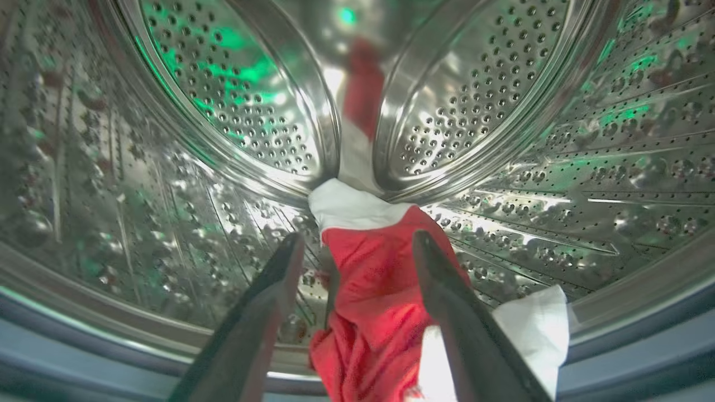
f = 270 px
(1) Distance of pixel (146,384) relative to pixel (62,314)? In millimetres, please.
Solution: 52 millimetres
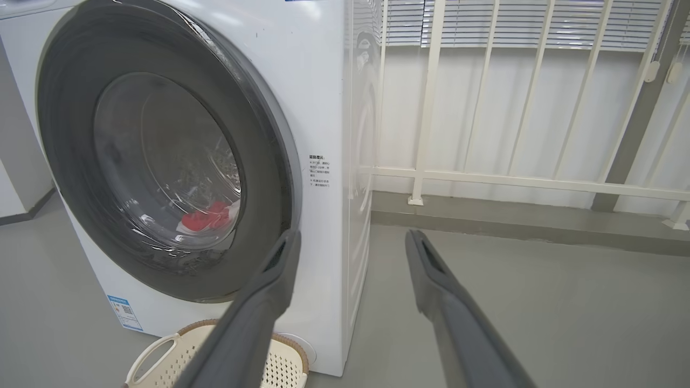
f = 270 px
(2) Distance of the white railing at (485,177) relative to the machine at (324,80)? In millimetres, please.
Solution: 1023 millimetres
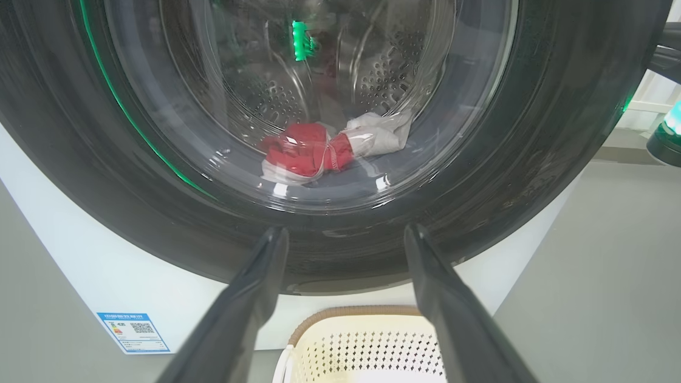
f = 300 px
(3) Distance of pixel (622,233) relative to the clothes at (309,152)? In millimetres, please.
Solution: 965 millimetres
